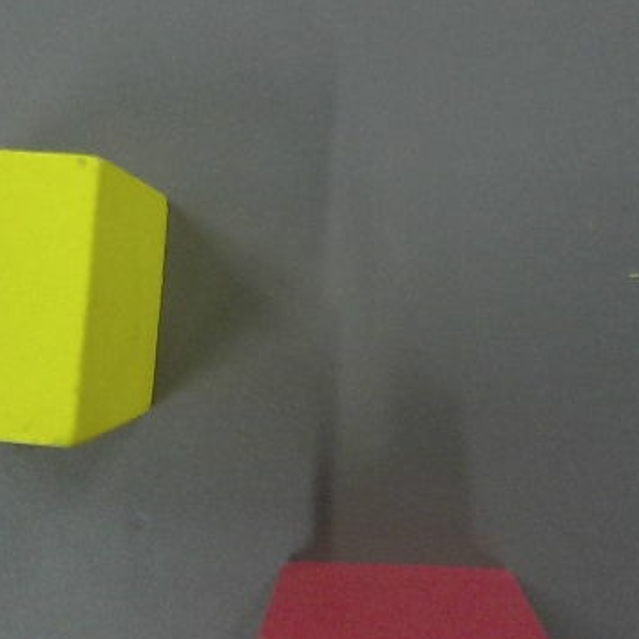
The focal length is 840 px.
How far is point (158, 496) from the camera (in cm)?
19.0
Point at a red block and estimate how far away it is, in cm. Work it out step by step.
Location: (335, 610)
Opposite edges: (268, 612), (533, 612)
Size in pixels = 533 - 268 = 265 px
Physical size ≈ 4.9 cm
Depth = focal length × physical size / size in pixels = 840 × 4.9 / 265 = 15.5 cm
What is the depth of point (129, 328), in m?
0.17
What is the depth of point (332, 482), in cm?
18.7
